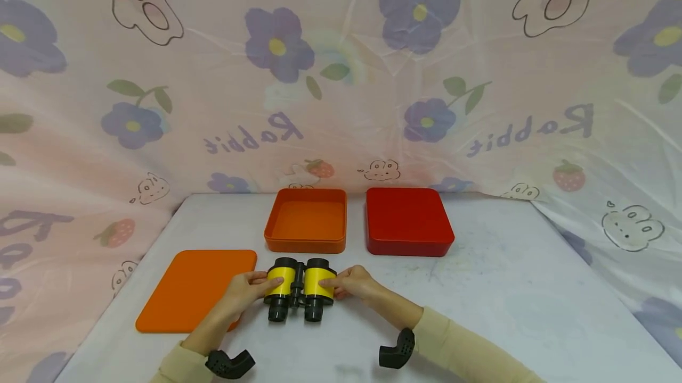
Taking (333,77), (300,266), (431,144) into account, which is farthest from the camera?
(431,144)

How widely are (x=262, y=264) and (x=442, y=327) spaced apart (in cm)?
37.9

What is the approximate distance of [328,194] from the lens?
0.638 meters

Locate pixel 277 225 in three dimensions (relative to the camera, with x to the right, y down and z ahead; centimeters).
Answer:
(-14.5, 9.0, 58.1)

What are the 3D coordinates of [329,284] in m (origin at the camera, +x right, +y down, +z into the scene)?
(-0.017, 0.192, 0.456)

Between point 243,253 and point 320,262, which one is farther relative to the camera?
point 243,253

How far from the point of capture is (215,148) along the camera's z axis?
0.610 m

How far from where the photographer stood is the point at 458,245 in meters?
0.590

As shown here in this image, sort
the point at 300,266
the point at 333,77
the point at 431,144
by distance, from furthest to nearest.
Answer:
1. the point at 431,144
2. the point at 300,266
3. the point at 333,77

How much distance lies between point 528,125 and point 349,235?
1.576 ft

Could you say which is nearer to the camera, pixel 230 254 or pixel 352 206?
pixel 230 254

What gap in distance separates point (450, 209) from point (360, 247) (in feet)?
0.937

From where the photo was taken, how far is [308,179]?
0.682 m

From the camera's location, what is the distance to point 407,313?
0.375 meters

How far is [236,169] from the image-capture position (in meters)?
0.661

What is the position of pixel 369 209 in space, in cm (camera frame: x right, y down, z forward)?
(7.3, 5.1, 59.4)

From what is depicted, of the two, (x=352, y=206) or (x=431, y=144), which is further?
(x=352, y=206)

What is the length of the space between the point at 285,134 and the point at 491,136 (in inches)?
17.92

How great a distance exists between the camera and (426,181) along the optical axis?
25.31 inches

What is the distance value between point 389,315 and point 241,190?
0.547 metres

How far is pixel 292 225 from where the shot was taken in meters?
0.582

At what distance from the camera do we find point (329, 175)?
656 mm

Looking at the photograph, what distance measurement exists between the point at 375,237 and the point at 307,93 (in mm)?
353
